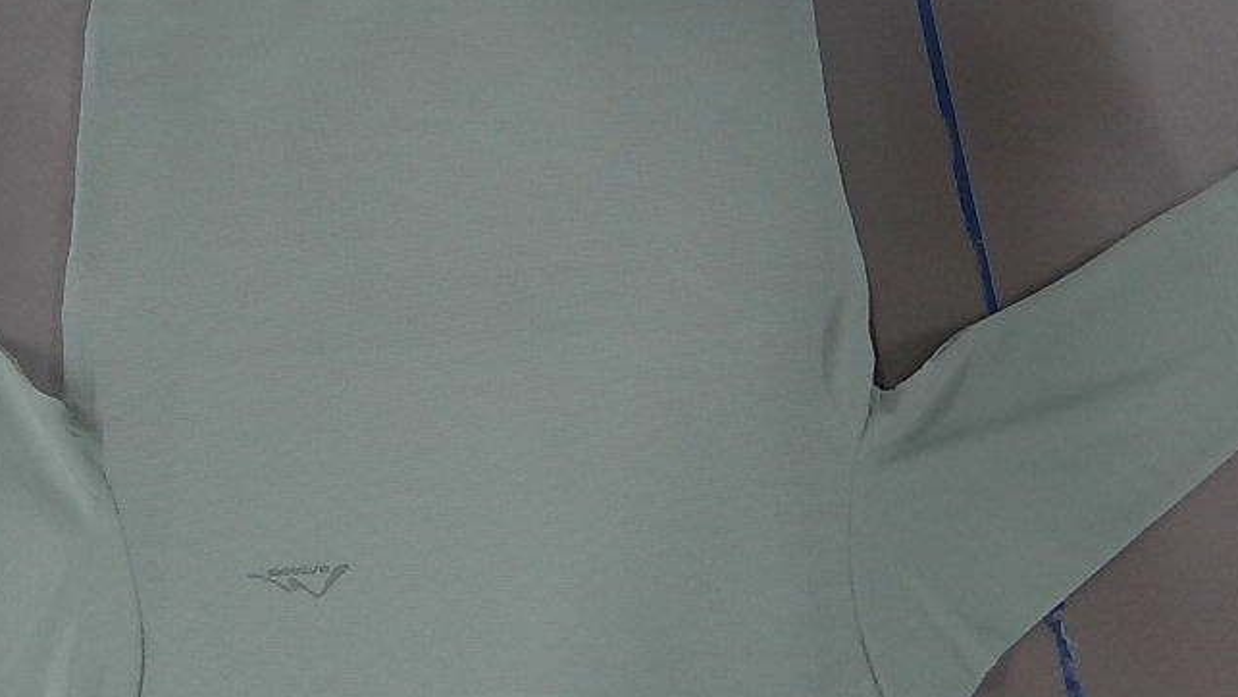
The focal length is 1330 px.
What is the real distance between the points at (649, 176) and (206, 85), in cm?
31.7
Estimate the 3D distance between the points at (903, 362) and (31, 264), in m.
0.578
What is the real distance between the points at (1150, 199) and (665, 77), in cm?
34.9
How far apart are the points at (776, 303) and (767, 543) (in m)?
0.163
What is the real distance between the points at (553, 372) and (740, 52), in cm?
28.8
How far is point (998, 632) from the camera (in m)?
0.798
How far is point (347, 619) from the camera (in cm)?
78.6
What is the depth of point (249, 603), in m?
0.787
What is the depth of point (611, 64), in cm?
95.9
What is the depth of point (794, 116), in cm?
94.2
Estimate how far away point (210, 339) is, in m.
0.853
